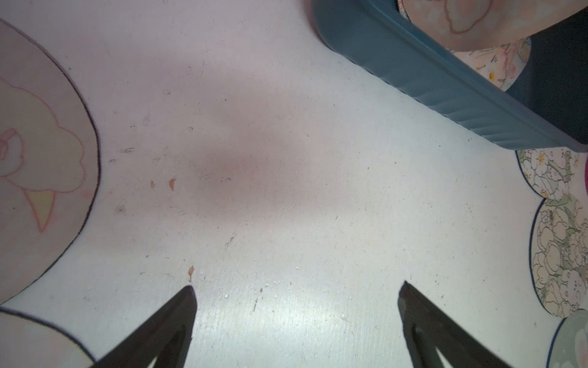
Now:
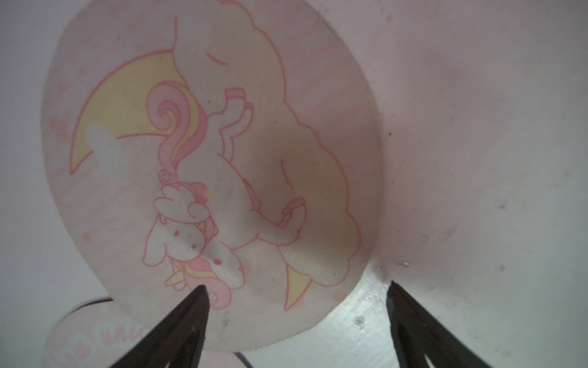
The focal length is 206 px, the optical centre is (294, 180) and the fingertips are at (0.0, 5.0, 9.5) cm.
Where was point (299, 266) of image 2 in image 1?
[35, 185]
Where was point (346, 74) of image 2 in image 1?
out of view
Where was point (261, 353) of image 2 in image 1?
[39, 289]
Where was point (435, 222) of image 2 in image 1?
[134, 114]
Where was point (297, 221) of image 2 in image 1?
[16, 149]
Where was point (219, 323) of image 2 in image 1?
out of view
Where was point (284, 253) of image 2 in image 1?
[15, 180]
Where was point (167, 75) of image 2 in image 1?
out of view
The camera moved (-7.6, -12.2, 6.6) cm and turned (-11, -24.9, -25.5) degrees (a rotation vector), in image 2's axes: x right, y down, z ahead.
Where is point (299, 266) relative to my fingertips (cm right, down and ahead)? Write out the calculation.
Same point in image 1: (35, 185)
Lens distortion: small
Without the rotation = (35, 185) rotated by (11, 24.9, 25.5) degrees = (205, 83)
Shift in y = 83 - 266 = -183 px
Pixels from centre = 83 - 180 = -97 px
Depth = (focal length × move down - pixels from centre × move ahead) / shift = (206 × (-12.2) - (-97) × 6.6) / (-183) = (-2513.2 - (-640.2)) / (-183) = -1873 / (-183) = 10.2 cm
Right of the camera ≈ 0.2 cm
Down from the camera ≈ 4.0 cm
Offset = (right, down, depth) - fingertips = (0.2, 4.0, 10.2) - (0.0, 5.0, 9.5) = (0.2, -1.0, 0.7) cm
If I closed now, would that point be between the fingertips? maybe
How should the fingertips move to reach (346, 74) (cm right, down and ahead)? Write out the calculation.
Same point in image 1: out of view, so can't triangulate
Depth by eye ≈ 8.5 cm
Right of the camera ≈ 2.2 cm
Down from the camera ≈ -4.1 cm
Offset = (right, down, depth) - fingertips = (2.2, -4.1, 8.5) - (0.0, 5.0, 9.5) = (2.2, -9.1, -1.0) cm
If I closed now, would that point be between the fingertips? no
